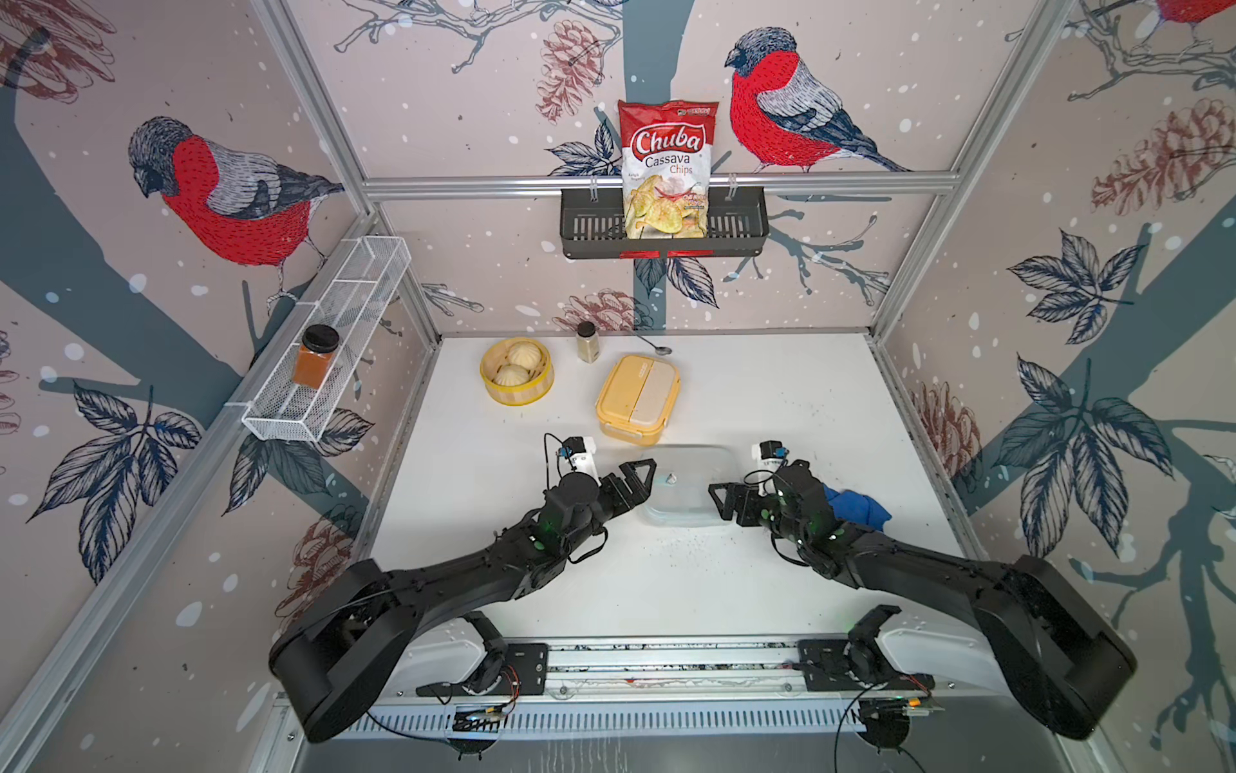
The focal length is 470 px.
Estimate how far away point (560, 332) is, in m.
1.275
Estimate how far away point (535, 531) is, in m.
0.675
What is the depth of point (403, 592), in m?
0.463
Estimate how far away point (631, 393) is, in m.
1.004
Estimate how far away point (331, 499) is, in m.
0.878
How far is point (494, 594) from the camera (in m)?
0.560
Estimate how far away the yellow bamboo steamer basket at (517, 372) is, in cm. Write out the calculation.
Real span: about 17.2 cm
Opposite edges: (517, 337), (517, 406)
Apparent span = 406 - 337 = 69 px
Distance = focal length * real span / apparent span = 470 * 17.2 / 69 = 117.2 cm
